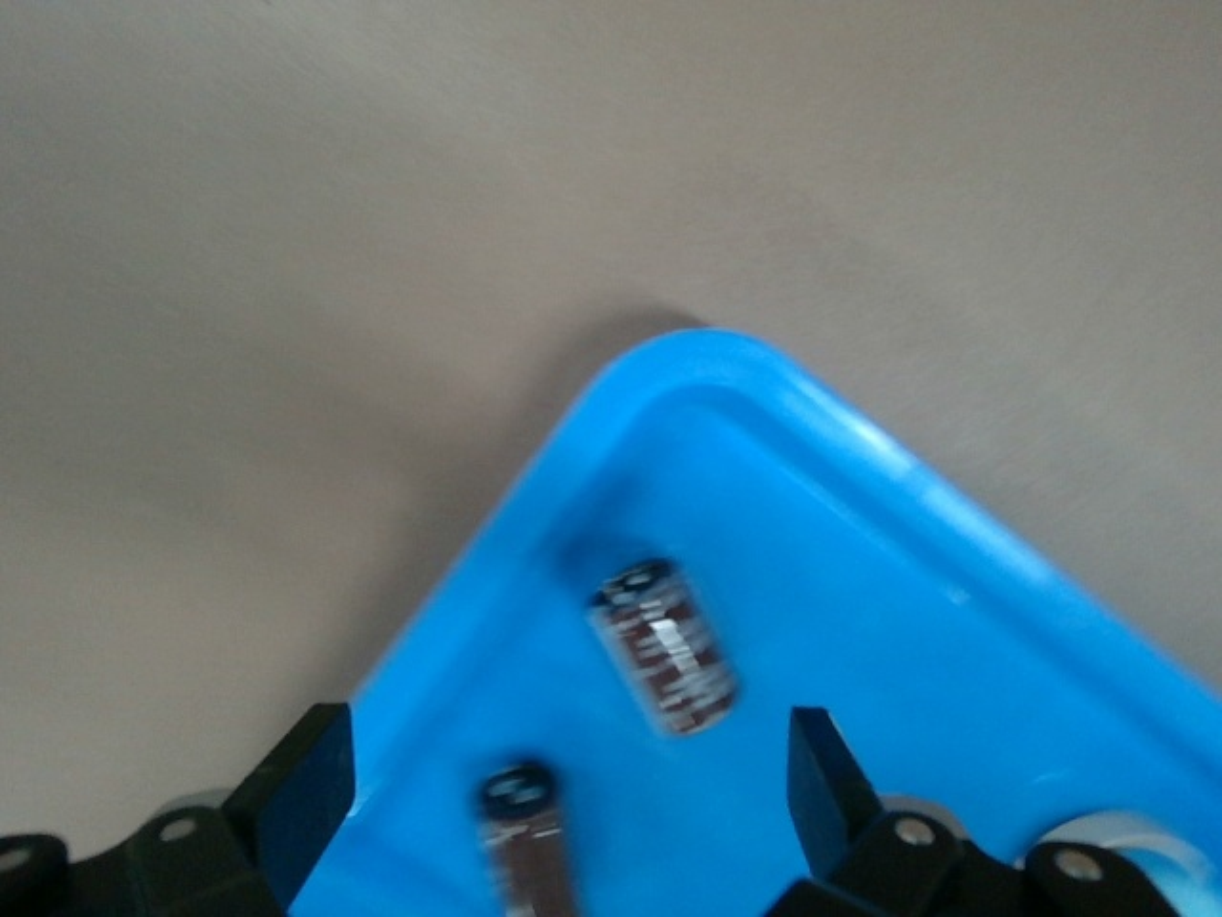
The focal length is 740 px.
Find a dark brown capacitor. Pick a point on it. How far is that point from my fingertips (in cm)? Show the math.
Where the fingertips would meet: at (570, 746), depth ≈ 16.4 cm
Dark brown capacitor: at (524, 835), depth ≈ 22.9 cm
Forward = object depth − fingertip depth = 22.9 − 16.4 = 6.5 cm
Right of the fingertips ≈ -1.9 cm
Down from the fingertips ≈ 5.2 cm
Total distance = √(forward² + right² + down²) = √(6.5² + (-1.9)² + 5.2²) = 8.5 cm
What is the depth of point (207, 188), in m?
0.21
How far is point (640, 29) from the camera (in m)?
0.20
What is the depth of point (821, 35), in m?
0.20
